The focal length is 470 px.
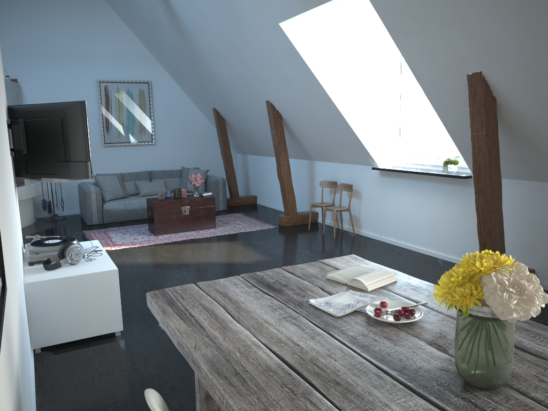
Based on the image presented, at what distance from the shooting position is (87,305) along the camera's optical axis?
3.35 meters

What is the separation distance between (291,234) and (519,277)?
215 inches

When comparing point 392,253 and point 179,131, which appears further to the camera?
point 179,131

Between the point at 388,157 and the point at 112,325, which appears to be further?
the point at 388,157

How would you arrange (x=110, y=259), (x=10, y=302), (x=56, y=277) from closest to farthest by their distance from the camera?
(x=10, y=302), (x=56, y=277), (x=110, y=259)

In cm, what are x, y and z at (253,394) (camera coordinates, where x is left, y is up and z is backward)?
(6, -50, -127)

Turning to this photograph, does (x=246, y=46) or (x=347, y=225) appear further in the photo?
(x=347, y=225)

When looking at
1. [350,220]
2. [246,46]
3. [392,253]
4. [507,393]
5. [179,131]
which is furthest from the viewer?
[179,131]

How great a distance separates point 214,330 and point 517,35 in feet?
9.43

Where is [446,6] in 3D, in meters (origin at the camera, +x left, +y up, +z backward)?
(-1.24, 1.43, -3.43)

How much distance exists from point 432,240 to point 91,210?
5233 millimetres

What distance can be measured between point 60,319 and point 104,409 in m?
0.95

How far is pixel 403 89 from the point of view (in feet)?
33.0

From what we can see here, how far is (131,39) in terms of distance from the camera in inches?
345

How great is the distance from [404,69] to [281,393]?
9692mm

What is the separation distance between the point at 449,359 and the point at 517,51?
2686 mm

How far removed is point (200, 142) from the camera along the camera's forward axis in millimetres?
9630

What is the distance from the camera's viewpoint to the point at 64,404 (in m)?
2.63

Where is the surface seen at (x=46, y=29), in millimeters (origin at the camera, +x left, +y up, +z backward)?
(3881, 3003, -8108)

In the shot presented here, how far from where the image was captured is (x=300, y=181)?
7.81m

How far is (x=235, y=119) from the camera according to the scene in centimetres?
847

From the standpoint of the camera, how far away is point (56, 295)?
325 cm

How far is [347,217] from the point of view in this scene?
6.75 meters
